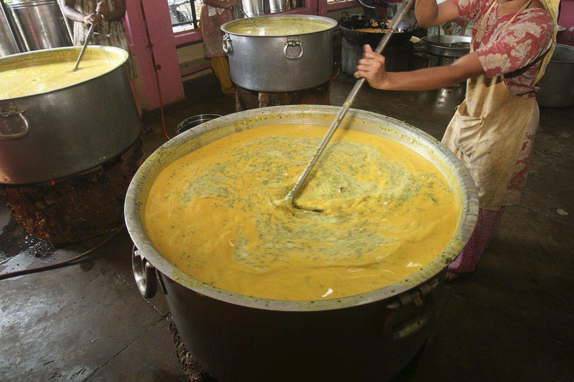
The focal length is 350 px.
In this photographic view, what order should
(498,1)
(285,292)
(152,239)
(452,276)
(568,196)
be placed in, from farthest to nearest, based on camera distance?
(568,196), (452,276), (498,1), (152,239), (285,292)

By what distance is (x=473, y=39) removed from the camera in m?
1.82

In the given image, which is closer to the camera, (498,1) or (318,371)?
(318,371)

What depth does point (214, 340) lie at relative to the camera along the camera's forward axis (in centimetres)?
120

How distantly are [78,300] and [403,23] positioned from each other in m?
6.51

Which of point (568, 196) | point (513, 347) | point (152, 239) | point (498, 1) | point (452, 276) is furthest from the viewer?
point (568, 196)

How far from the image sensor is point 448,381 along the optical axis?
1.91 metres

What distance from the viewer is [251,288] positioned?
1.14 meters

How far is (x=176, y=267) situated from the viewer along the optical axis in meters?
1.06

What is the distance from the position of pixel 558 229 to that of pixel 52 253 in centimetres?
400

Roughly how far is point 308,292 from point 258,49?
8.34 ft

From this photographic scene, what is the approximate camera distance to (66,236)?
9.20 ft

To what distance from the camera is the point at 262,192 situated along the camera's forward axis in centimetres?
162

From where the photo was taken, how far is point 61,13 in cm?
377

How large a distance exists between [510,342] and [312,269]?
1596 millimetres

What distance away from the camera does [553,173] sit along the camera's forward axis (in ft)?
11.2

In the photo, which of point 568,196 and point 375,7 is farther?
point 375,7

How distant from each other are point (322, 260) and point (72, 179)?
207cm

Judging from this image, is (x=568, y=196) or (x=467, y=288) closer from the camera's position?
(x=467, y=288)

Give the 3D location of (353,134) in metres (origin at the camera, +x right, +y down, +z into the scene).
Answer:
(0.39, -0.33, 2.01)

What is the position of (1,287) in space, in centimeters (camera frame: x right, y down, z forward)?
(-192, 64, 262)

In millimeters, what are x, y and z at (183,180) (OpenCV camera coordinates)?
(-468, -53, 1653)

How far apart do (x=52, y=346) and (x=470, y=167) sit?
263 centimetres
